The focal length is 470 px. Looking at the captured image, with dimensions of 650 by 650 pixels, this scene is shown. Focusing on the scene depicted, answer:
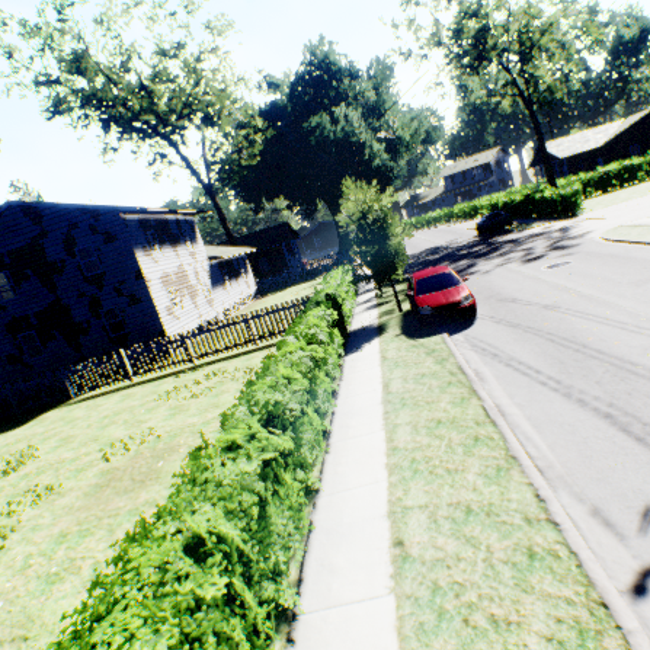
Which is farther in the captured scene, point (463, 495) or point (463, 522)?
point (463, 495)

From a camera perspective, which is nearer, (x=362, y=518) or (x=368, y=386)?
(x=362, y=518)

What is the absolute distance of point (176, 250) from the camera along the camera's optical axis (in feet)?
101

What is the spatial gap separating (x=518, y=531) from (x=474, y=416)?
122 inches

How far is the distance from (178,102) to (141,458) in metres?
39.1

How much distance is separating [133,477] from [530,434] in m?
8.69

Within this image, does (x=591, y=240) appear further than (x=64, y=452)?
Yes

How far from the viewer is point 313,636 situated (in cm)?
489

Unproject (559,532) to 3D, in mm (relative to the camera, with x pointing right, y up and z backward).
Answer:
(2601, -2297, -5022)

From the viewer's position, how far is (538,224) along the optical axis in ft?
110

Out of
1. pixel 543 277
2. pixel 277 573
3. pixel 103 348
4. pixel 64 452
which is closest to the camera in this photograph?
pixel 277 573

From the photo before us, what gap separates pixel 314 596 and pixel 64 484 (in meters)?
9.17

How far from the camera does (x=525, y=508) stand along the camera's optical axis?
5.57 metres

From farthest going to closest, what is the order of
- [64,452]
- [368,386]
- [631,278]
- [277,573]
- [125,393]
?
[125,393], [64,452], [631,278], [368,386], [277,573]

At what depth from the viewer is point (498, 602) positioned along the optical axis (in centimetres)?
447

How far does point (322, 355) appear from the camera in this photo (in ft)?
35.4

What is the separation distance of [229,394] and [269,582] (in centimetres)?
1039

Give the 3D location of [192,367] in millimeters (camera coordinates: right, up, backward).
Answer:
(-5960, -1898, -21838)

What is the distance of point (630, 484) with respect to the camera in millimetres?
5489

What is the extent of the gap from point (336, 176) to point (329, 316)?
49.3 meters

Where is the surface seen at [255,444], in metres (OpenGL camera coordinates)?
(-0.81, -1.42, -5.69)

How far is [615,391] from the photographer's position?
25.0 ft

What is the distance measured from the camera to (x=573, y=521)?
17.3ft
